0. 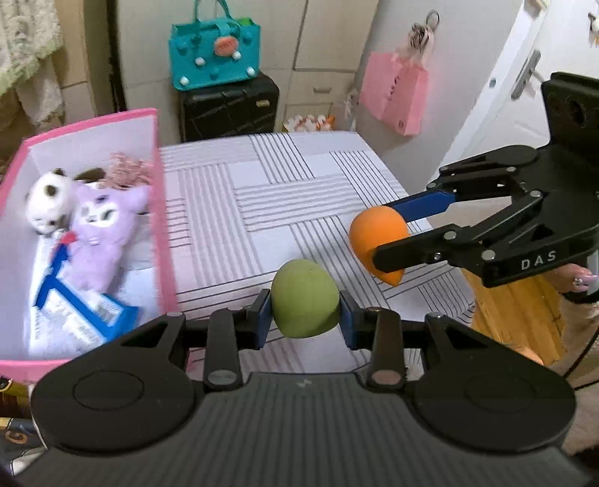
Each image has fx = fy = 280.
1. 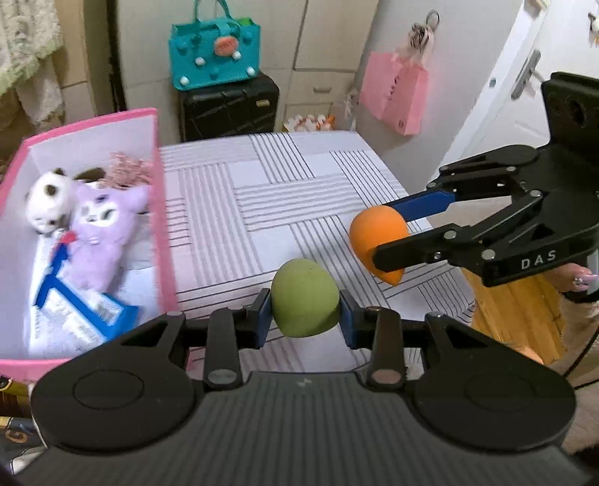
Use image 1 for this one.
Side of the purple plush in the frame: left.
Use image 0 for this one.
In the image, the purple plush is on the left.
